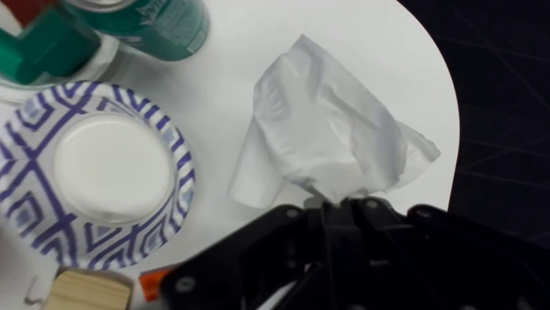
(1) The crumpled white napkin at pixel <331, 124> further away than the patterned bowl at pixel <184, 185>?
Solution: no
(2) Point <1, 236> further away than point <510, 162>?
Solution: no
(3) Point <77, 236> further away than point <509, 123>?
Solution: no
